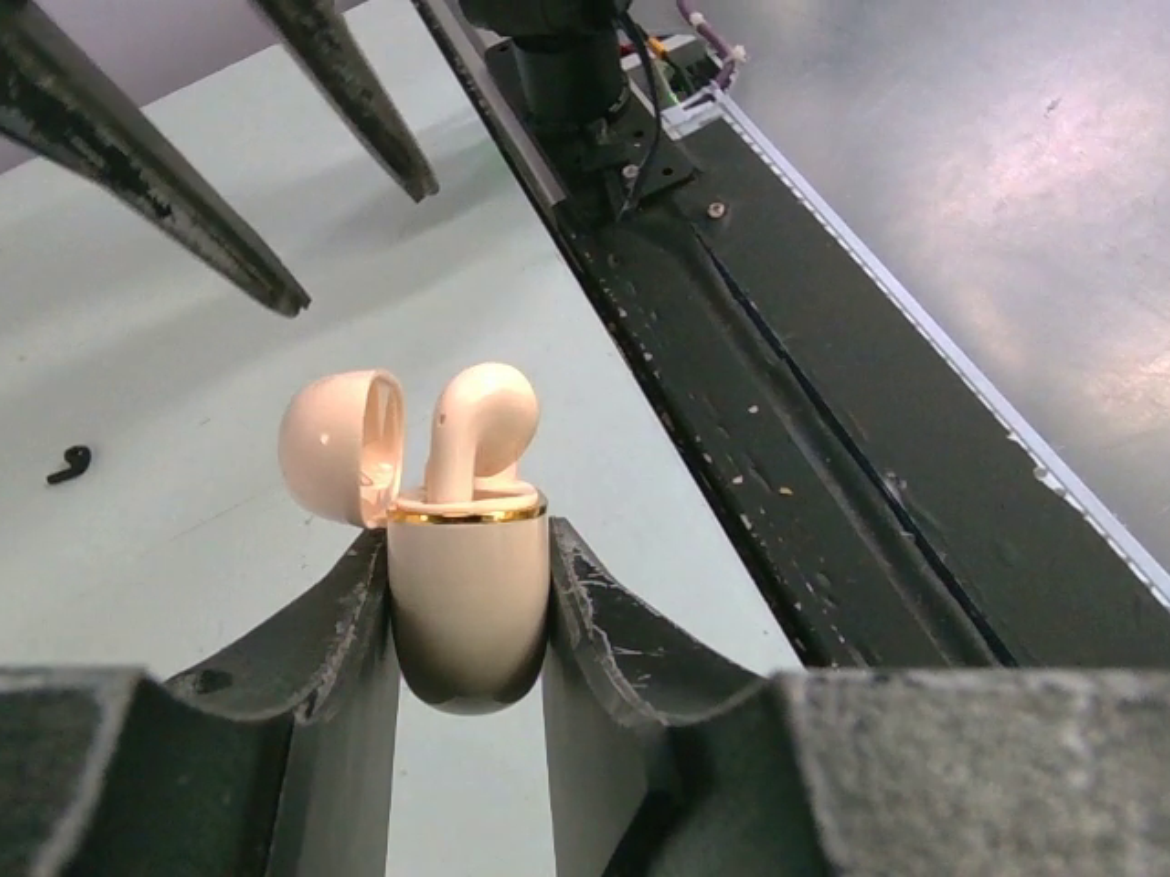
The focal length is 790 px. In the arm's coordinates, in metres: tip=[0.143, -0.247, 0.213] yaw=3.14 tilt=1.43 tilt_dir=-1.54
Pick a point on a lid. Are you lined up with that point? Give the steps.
Lid: pixel (342, 421)
Going straight down, the gripper lands at: (478, 539)
Gap right in the picture ≈ -0.004 m
Gap up in the picture ≈ -0.006 m, after correcting for the viewing angle (in raw pixels, the point is above the landing spot)
Picture right, in the arm's axes = (cos(yaw), sin(yaw)) = (cos(3.14), sin(3.14)) = (-1.000, 0.002)
Picture up, in the arm's axes = (-sin(yaw), cos(yaw)) = (-0.002, -1.000)
Move = gap right · picture right + gap up · picture up = -0.004 · (-1.000, 0.002) + (-0.006) · (-0.002, -1.000) = (0.004, 0.006) m
Target = tip + move = (0.143, -0.247) + (0.004, 0.006) = (0.147, -0.241) m
Distance to move = √(0.004² + 0.006²) = 0.007 m
Lined up (within 0.02 m)? 0.007 < 0.02, so yes
